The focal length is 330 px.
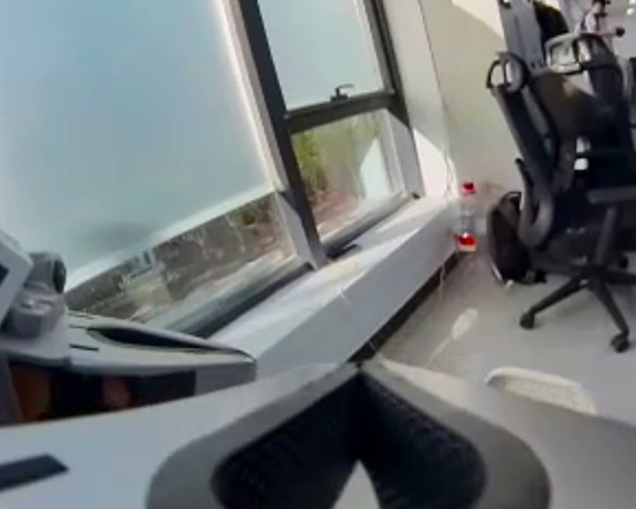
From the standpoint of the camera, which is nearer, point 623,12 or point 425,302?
point 425,302

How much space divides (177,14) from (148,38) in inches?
5.93

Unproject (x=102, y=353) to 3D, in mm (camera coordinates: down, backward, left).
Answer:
(48, -144, 100)

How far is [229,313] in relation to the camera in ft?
4.306

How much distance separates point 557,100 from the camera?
1.188m

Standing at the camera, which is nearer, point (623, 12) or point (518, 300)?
point (518, 300)

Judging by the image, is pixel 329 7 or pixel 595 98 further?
pixel 329 7

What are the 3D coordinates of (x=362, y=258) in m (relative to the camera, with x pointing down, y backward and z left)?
(0.022, -1.480, -0.195)

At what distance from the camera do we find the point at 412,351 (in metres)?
1.384

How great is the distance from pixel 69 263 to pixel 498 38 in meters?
1.953

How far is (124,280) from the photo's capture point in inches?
45.28

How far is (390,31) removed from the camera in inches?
61.34

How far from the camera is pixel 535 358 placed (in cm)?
109.7

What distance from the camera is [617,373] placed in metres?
0.870

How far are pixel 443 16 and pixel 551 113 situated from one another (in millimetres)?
739

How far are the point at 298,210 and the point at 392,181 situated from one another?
0.872 m

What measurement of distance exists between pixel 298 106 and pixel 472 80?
0.885 metres

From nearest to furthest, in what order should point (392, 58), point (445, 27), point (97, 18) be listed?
point (97, 18) < point (445, 27) < point (392, 58)

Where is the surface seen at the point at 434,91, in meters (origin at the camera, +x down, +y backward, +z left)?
(-0.871, -1.562, -0.620)

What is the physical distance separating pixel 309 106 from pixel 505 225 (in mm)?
1103

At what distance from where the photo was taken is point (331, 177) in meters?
1.699

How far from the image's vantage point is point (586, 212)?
993mm

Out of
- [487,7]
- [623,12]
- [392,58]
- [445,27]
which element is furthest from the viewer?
[623,12]
